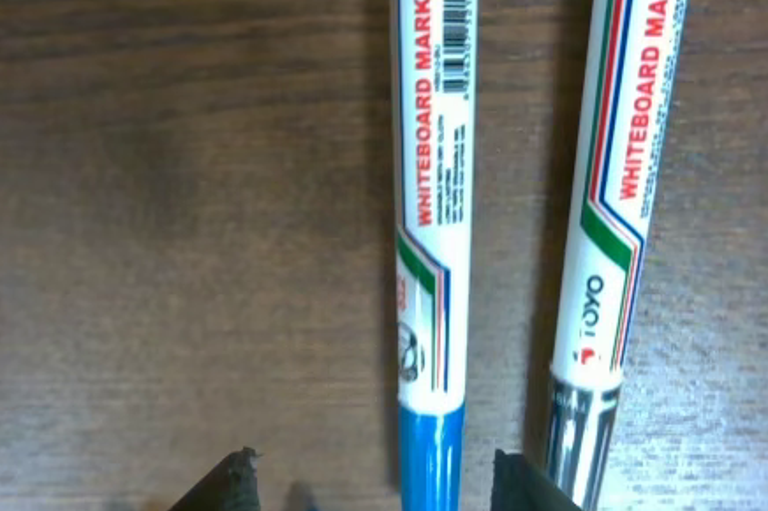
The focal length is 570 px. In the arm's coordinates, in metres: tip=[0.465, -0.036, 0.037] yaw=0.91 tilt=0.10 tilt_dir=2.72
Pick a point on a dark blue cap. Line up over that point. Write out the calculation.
Dark blue cap: at (428, 432)
Going straight down, the gripper lands at: (384, 356)
Offset right in the picture ≈ 0.010 m
Offset up in the picture ≈ -0.011 m
Picture right, in the arm's axes = (cos(yaw), sin(yaw)) = (cos(0.91), sin(0.91)) = (0.614, 0.790)
Picture up, in the arm's axes = (-sin(yaw), cos(yaw)) = (-0.790, 0.614)
Move = offset right * picture right + offset up * picture up = 0.010 * (0.614, 0.790) + (-0.011) * (-0.790, 0.614) = (0.015, 0.001) m
Target = tip + move = (0.465, -0.036) + (0.015, 0.001) = (0.480, -0.035) m
Distance to move = sqrt(0.015^2 + 0.001^2) = 0.015 m
Already lined up (within 0.02 m)? 0.015 < 0.02, so yes
